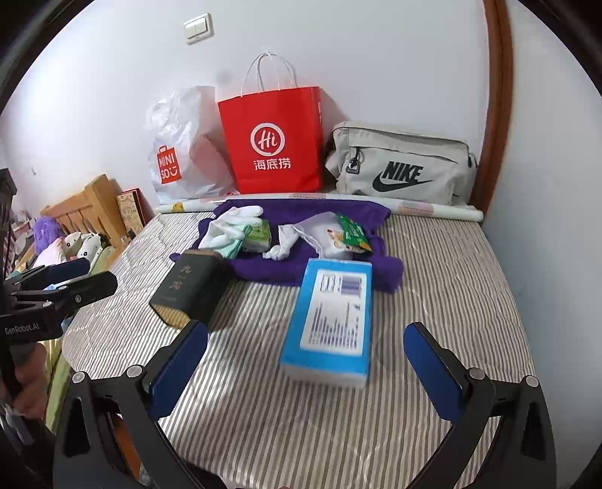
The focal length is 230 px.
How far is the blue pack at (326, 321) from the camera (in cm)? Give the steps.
True size ≈ 9.0 cm
Edges: (290, 318), (371, 325)
Size in pixels = √((371 − 290)² + (325 − 318)²) = 81 px
Distance from the camera = focal length × true size ÷ size in pixels = 230 × 9.0 ÷ 81 = 25.6 cm
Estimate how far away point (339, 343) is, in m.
0.223
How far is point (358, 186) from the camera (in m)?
0.504
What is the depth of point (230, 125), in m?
0.478
